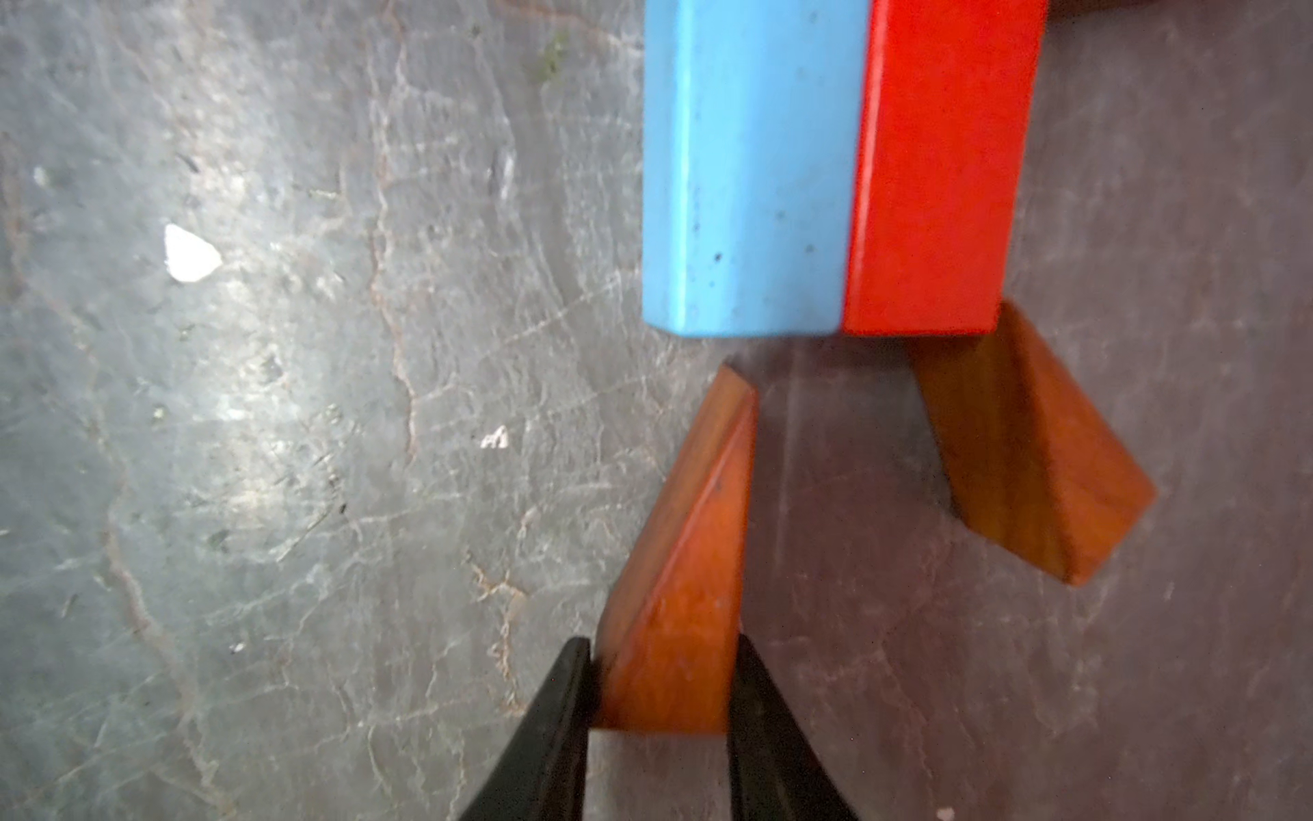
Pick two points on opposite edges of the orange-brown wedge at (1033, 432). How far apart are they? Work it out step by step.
True span ≈ 3.8 cm
Edges: (952, 494), (1085, 394)
Apparent span = sqrt((1085 - 952)^2 + (494 - 394)^2) = 166 px
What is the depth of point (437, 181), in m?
0.085
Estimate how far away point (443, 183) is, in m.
0.085
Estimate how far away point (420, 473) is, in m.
0.095
